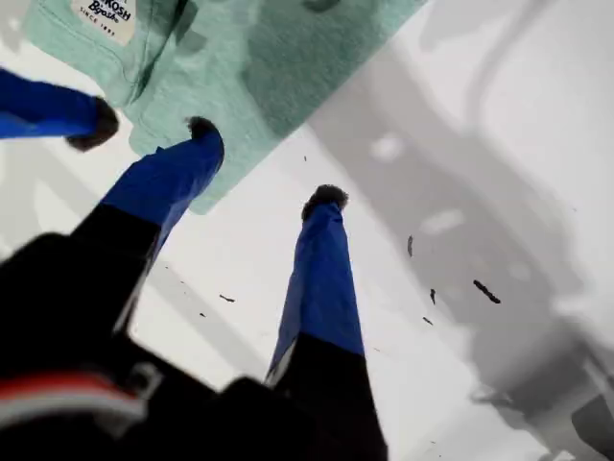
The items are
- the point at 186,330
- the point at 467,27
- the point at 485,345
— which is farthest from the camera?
the point at 186,330

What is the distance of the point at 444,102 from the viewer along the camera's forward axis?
6.83 inches

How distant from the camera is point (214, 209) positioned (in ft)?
0.83

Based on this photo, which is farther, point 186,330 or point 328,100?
point 186,330

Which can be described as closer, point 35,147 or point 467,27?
point 467,27

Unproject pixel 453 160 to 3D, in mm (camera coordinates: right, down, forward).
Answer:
(58, -27, 184)

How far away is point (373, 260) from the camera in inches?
8.97

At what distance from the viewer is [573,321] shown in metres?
0.20

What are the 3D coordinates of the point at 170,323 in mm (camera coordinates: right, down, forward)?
(-94, 65, 330)

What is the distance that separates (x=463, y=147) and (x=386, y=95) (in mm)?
36

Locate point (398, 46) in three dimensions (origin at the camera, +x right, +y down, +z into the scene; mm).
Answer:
(34, -66, 169)

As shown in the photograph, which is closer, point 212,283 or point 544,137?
point 544,137

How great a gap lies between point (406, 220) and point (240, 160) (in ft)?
0.27

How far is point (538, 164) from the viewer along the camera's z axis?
6.78 inches

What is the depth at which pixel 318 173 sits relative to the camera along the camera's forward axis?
21.3cm

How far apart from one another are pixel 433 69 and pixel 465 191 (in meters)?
0.05

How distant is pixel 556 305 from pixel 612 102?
0.291 ft

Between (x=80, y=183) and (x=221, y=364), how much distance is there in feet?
0.50

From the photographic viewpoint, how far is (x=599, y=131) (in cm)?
15.8

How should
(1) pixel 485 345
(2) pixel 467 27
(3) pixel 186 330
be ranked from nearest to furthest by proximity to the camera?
(2) pixel 467 27 < (1) pixel 485 345 < (3) pixel 186 330

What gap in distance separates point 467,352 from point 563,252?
2.94 inches

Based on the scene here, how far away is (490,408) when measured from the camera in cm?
25.1

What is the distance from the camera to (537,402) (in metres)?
0.23
